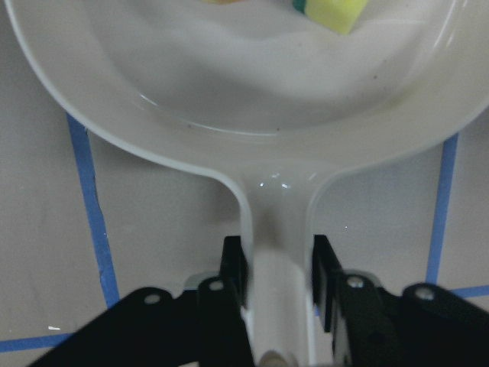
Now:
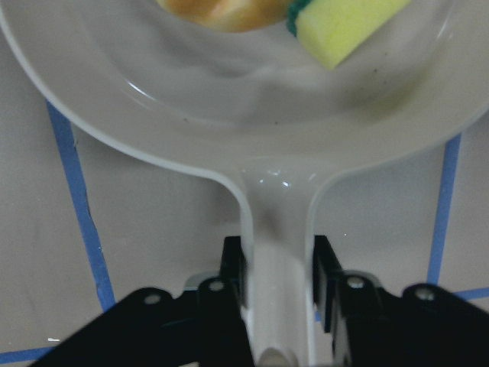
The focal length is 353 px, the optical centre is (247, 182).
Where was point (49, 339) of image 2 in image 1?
[49, 327]
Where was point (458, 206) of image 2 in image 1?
[456, 201]
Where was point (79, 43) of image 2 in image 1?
[96, 28]
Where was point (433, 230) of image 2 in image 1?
[433, 225]
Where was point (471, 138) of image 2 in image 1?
[468, 135]
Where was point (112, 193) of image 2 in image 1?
[120, 180]
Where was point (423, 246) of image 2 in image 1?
[423, 241]
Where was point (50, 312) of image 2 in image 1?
[52, 299]
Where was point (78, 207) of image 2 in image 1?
[85, 193]
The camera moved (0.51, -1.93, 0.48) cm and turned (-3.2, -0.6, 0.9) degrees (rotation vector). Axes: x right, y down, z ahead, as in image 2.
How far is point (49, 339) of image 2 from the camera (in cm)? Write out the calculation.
In image 1: (49, 327)
Lens distortion: small
Without the rotation = (49, 327) rotated by (3.2, 0.6, -0.9) degrees = (60, 307)
Shift in y = 307 - 339 = -32 px
Pixels from centre = 307 - 182 = 125 px
Depth = (focal length · move down - pixels from centre · move ahead) / shift = (353 · (-1.93) - 125 · 0.48) / (-32) = (-681.29 - 60) / (-32) = -741.29 / (-32) = 23.2 cm
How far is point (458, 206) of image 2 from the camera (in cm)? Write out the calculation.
In image 1: (456, 201)
Lens distortion: small
Without the rotation = (456, 201) rotated by (3.2, 0.6, -0.9) degrees = (461, 178)
Shift in y = 178 - 206 = -28 px
Pixels from centre = 178 - 182 = -4 px
Depth = (focal length · move down - pixels from centre · move ahead) / shift = (353 · (-1.93) - (-4) · 0.48) / (-28) = (-681.29 - (-1.92)) / (-28) = -679.37 / (-28) = 24.3 cm
